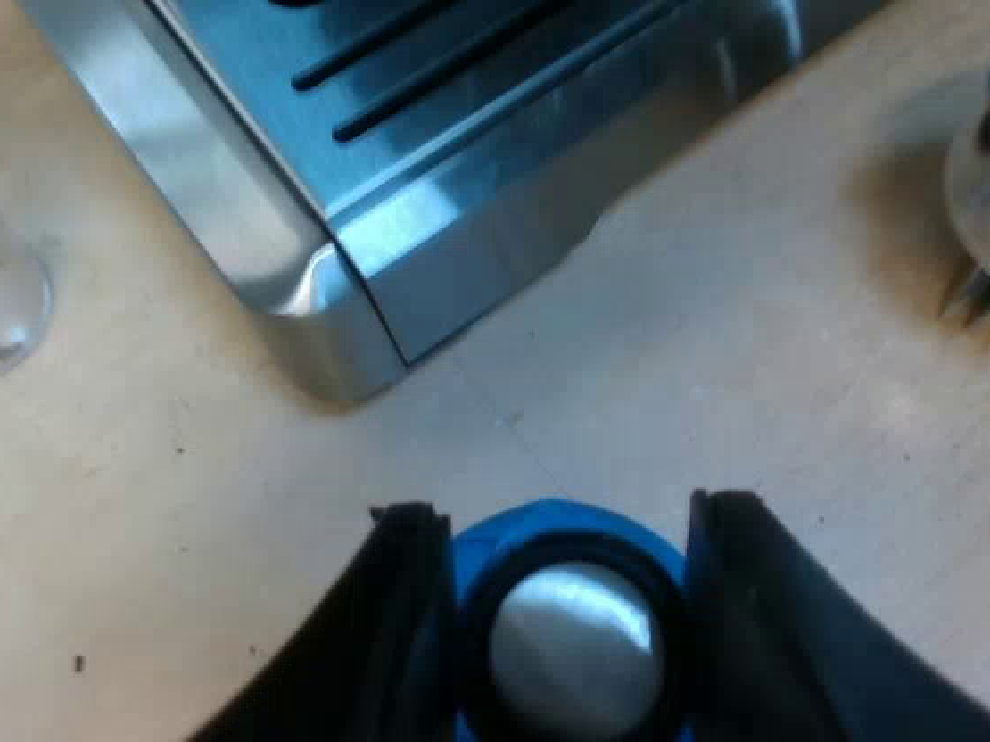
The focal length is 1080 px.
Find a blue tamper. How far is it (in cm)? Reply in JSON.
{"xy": [569, 635], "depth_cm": 10.7}
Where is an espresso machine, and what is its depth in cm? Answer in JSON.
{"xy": [453, 100], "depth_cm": 23.9}
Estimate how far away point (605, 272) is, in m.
0.29
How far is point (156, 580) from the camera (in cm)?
25.8
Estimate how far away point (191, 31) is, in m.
0.24
